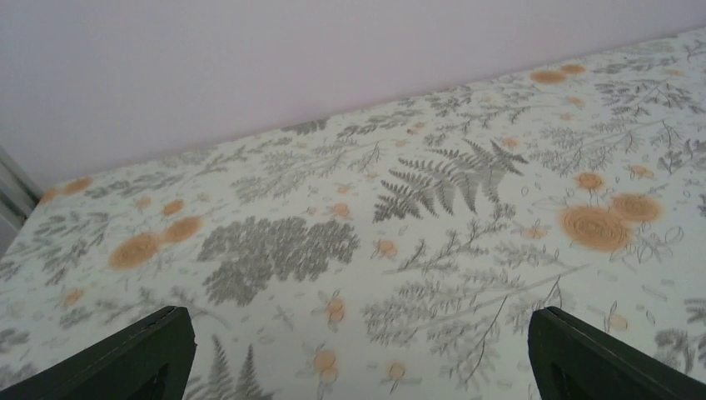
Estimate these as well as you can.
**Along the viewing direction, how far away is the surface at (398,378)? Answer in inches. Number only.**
7.8

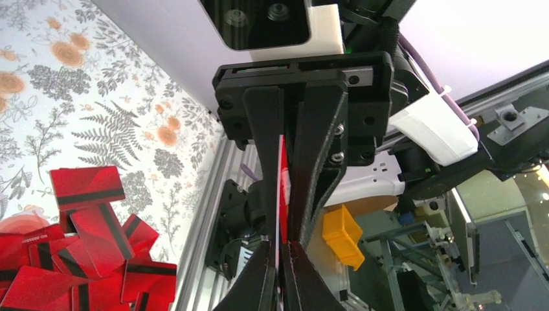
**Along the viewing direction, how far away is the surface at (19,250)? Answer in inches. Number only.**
11.4

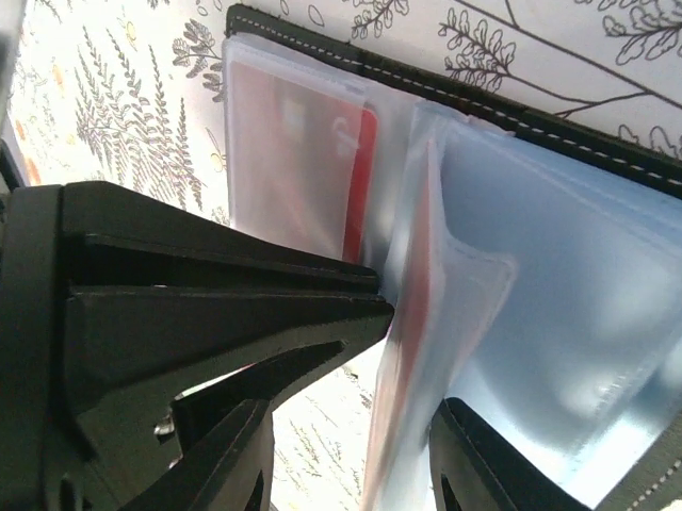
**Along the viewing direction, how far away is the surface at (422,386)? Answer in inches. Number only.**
3.7

